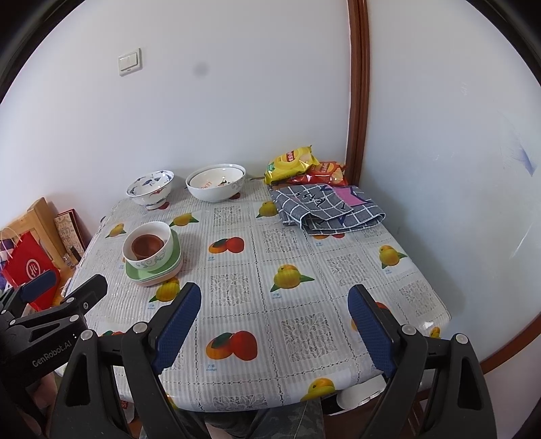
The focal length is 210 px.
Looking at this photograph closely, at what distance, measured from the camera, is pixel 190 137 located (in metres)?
0.638

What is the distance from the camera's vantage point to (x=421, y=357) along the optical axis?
5.5 centimetres

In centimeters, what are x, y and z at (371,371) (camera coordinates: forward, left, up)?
(24.8, -15.2, -22.5)

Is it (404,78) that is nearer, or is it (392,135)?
(404,78)

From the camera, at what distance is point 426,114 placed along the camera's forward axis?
38.7 cm

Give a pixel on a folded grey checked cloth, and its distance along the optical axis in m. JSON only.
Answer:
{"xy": [324, 209], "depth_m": 0.534}

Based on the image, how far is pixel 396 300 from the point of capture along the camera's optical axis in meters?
0.341

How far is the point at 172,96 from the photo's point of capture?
1.742ft

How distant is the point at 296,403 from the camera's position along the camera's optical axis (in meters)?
0.241

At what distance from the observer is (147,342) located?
0.215 ft

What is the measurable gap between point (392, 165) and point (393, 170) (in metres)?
0.017

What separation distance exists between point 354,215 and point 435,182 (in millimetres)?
256

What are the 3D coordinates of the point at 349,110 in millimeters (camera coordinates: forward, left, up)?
(682, -292, 469)

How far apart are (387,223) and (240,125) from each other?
0.625 m

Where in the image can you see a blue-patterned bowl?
(150, 191)

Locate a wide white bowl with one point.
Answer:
[216, 185]

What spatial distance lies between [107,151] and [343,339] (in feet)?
3.082

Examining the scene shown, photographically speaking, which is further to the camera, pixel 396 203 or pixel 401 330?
pixel 396 203

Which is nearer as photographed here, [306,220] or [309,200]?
[306,220]

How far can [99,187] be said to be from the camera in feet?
2.072
